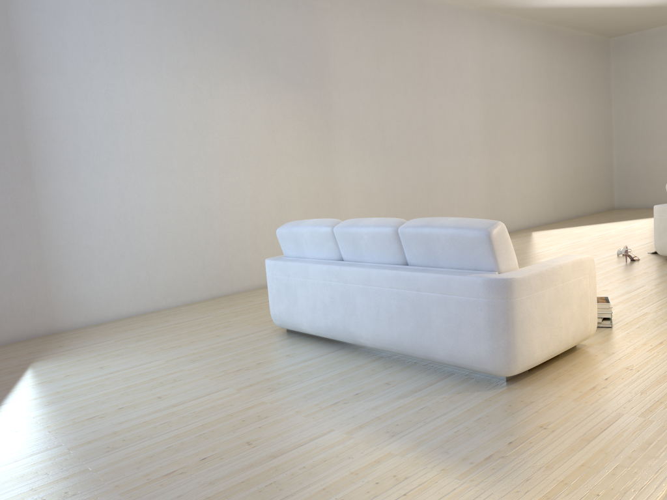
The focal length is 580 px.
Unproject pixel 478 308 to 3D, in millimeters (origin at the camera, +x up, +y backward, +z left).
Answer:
(-298, -2953, -741)

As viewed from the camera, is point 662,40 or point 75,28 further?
point 662,40

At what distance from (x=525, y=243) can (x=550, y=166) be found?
308 centimetres

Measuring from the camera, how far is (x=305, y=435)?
2581 mm

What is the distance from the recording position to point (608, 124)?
39.9ft

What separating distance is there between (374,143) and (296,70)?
1.47 meters

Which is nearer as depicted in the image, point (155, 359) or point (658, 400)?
point (658, 400)

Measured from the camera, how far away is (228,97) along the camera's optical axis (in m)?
6.10

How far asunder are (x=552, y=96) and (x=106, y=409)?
32.3ft

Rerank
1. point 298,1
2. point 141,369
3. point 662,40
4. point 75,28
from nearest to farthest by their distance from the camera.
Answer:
point 141,369 < point 75,28 < point 298,1 < point 662,40

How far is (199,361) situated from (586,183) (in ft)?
32.8

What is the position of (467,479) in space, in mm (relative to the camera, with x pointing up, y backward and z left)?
(-834, -2098, -486)

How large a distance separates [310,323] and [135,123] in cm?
280

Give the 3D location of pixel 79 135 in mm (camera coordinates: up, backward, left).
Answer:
(1018, -5116, 2247)

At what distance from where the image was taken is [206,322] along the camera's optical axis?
4968mm

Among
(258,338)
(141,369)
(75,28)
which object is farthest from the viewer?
(75,28)

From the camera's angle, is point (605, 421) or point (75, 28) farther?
point (75, 28)

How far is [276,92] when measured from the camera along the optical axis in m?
6.51

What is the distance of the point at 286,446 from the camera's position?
2.49m

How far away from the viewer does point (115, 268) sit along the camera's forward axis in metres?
5.37

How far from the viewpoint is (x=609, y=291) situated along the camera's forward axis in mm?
4861

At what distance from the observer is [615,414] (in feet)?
8.28

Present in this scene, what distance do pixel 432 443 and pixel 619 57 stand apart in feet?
39.7
